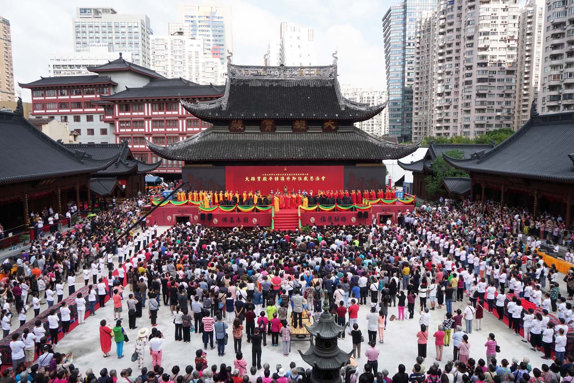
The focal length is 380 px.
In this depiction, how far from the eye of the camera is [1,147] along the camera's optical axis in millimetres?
24484

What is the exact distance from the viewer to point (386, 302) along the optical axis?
39.8 feet

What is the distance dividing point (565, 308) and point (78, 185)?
104 feet

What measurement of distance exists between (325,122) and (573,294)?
23.0 metres

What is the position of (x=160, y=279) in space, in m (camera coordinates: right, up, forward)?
(-5.01, -3.47, 15.01)

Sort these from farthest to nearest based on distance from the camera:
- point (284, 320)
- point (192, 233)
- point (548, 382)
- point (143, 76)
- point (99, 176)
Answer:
point (143, 76), point (99, 176), point (192, 233), point (284, 320), point (548, 382)

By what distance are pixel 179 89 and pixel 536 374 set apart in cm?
5165

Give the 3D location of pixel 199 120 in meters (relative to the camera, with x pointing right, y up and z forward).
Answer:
(-12.22, 9.88, 53.12)

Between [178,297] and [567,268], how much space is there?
57.7 ft

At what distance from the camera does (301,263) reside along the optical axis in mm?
15984

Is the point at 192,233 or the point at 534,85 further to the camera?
the point at 534,85

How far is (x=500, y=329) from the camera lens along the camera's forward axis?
42.8 feet

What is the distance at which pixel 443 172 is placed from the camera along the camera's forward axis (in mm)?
35906

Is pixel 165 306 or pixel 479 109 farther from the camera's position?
pixel 479 109

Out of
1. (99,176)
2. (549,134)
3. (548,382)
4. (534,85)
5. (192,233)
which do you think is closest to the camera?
(548,382)

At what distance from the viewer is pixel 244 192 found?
30.8 meters

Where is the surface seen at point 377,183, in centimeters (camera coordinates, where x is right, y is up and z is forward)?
(779, 69, 3278)

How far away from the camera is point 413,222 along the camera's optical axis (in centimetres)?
2633

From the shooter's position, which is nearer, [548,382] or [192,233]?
[548,382]

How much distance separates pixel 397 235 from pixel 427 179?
1789cm

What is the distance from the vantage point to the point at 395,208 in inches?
1162

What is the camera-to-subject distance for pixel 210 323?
1136 cm

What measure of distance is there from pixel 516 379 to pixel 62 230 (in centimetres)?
2729
